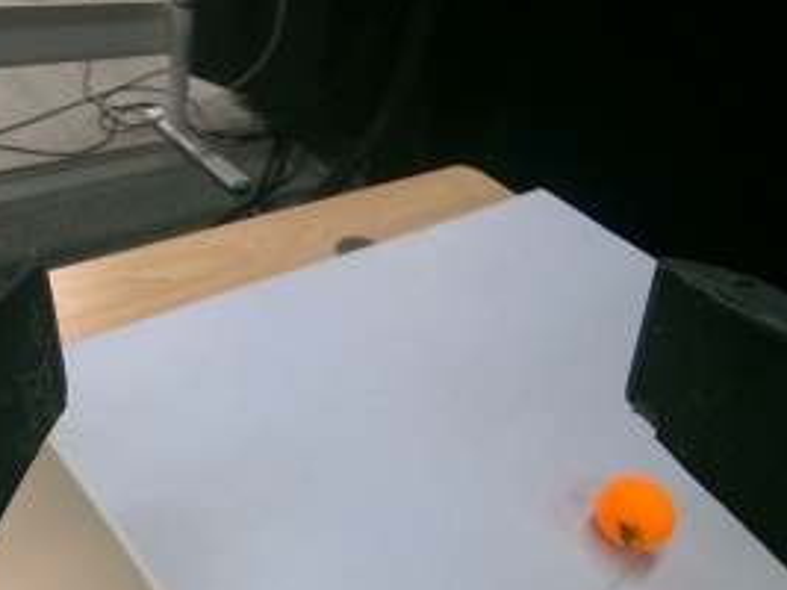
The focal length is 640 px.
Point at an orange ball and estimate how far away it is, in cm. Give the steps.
Pixel: (635, 511)
Endpoints: (636, 476), (636, 550)
Span in the image = 550 - 476 = 74 px
Real span ≈ 3.9 cm
Distance from the camera = focal length · real span / span in the image = 640 · 3.9 / 74 = 33.7 cm
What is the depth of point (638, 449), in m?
0.426
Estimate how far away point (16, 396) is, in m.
0.083
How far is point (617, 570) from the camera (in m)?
0.350
